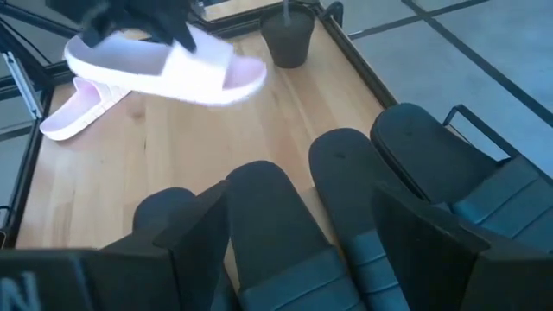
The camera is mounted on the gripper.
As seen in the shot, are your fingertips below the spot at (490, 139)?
yes
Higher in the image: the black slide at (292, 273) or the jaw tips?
the jaw tips
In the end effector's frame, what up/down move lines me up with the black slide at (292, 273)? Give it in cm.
down by 10.2
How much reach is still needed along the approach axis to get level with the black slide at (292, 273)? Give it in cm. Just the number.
6.9
